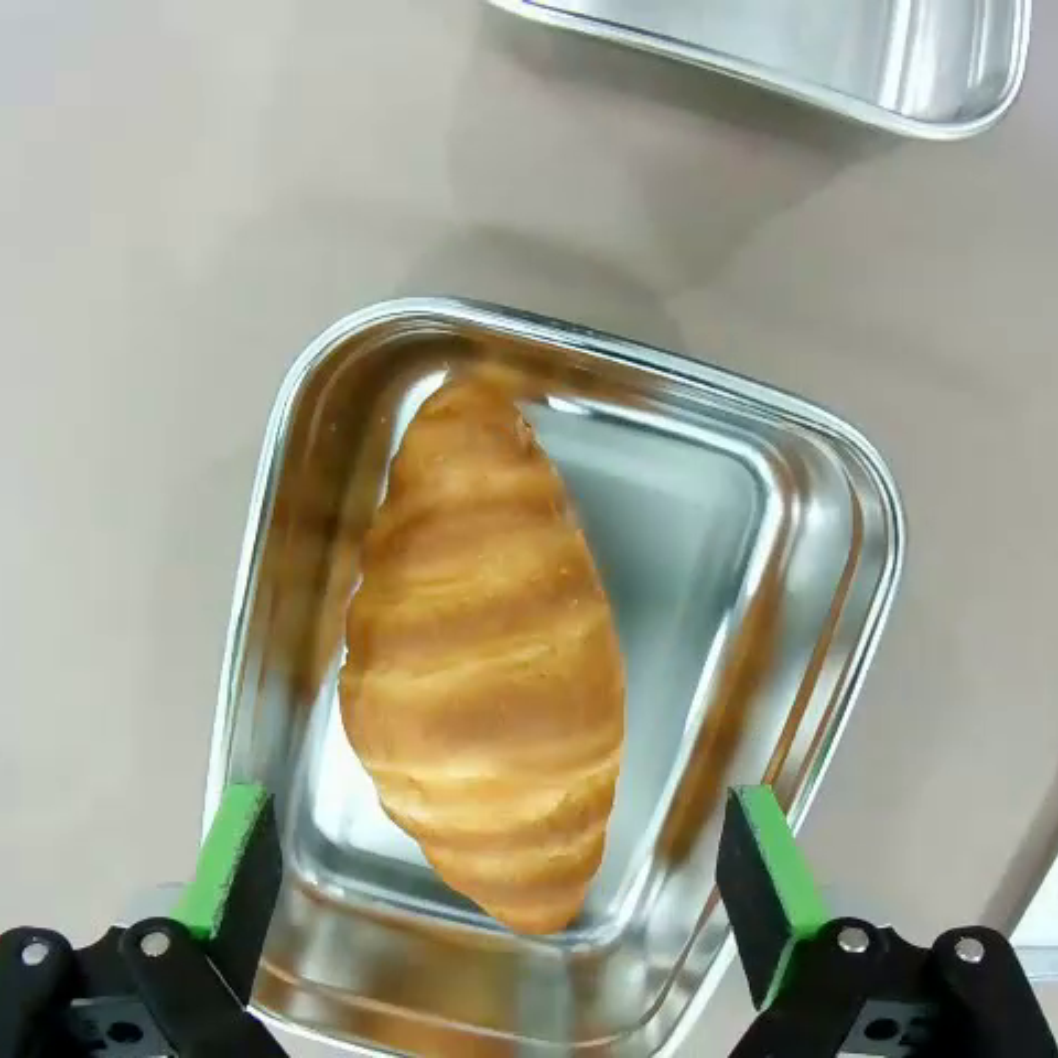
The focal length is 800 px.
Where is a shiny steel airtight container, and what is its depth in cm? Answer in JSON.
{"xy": [810, 552], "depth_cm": 17.8}
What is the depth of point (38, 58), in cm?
17.4
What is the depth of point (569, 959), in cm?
22.1
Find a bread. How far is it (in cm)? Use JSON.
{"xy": [481, 664], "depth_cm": 16.9}
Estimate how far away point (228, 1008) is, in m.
0.07
